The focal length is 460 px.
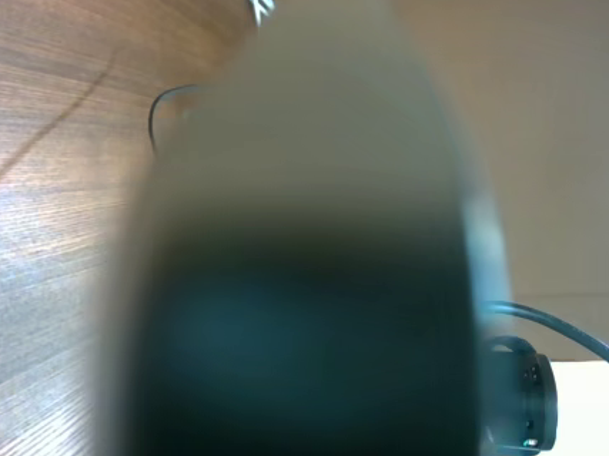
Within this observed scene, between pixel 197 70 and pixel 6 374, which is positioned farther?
pixel 197 70

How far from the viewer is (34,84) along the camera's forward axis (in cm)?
39.1

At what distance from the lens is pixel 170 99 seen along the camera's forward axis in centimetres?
57.2

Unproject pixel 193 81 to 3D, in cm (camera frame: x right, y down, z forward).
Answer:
(-14.5, -19.2, 62.5)

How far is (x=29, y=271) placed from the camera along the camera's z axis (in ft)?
1.228

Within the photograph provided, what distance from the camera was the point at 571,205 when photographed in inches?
33.42

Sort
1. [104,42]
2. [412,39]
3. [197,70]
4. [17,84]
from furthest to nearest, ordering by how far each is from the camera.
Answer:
[412,39]
[197,70]
[104,42]
[17,84]

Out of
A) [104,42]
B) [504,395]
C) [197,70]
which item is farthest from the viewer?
[197,70]

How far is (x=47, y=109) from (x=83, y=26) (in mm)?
97

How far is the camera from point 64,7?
424mm

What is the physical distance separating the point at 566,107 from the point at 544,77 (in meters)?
0.069

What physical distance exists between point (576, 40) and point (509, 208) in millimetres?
320

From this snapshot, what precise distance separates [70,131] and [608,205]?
0.882 m

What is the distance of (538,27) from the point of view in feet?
2.645

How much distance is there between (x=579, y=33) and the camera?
2.603 feet

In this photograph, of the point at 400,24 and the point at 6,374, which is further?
the point at 400,24

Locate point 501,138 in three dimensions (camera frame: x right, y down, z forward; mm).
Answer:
(373, -169, 855)

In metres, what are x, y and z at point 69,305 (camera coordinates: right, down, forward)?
(-0.202, 0.067, 0.410)

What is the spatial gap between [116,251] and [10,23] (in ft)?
0.685

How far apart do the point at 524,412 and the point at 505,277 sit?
2.330ft

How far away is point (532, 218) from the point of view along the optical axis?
87.0cm

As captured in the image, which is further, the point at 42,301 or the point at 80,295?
the point at 80,295

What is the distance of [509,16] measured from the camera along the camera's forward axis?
32.02 inches
